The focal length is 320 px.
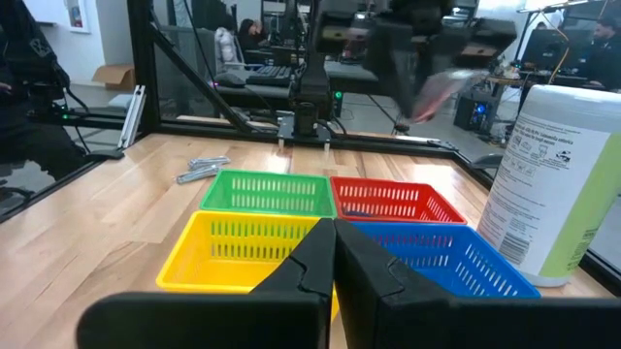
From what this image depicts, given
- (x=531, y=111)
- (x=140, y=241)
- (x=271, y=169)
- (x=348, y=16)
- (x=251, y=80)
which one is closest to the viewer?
(x=348, y=16)

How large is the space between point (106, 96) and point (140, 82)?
379.3 centimetres

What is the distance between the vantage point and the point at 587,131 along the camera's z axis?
11.38 inches

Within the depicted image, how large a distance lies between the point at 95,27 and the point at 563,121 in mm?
5491

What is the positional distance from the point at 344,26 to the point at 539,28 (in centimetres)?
451.3

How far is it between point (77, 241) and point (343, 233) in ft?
1.265

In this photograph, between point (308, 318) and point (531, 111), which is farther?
point (531, 111)

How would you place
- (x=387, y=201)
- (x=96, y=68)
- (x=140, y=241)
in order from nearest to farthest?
(x=140, y=241) → (x=387, y=201) → (x=96, y=68)

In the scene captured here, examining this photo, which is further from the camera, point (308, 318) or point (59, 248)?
point (59, 248)

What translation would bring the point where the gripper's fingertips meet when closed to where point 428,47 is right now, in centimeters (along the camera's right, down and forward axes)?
(9.8, -13.4, 17.2)

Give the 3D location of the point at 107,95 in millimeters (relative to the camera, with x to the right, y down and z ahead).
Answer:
(-2477, -1006, 3846)

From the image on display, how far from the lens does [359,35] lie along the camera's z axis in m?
0.287

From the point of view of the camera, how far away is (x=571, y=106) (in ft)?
0.965

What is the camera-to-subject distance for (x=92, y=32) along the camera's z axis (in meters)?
4.341

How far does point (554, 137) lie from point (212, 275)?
0.370m

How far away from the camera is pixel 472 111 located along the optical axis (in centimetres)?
418.6

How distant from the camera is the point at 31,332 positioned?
0.250m

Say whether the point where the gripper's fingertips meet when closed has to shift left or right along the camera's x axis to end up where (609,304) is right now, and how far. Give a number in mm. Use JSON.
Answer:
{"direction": "right", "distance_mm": 22}

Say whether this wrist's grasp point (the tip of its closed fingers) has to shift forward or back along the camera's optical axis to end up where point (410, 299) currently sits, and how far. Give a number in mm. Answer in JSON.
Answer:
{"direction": "back", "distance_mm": 52}

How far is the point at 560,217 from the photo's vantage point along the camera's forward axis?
32.1 cm

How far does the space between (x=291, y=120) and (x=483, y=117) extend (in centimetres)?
411.0

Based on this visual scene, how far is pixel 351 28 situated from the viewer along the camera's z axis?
0.280m

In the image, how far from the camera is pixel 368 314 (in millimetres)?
64

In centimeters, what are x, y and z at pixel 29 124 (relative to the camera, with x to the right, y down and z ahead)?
(-66.3, -12.5, 74.1)

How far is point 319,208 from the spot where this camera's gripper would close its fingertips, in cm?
32.2

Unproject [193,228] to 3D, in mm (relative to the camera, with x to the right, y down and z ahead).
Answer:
(-114, 51, 312)

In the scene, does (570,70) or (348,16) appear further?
(570,70)
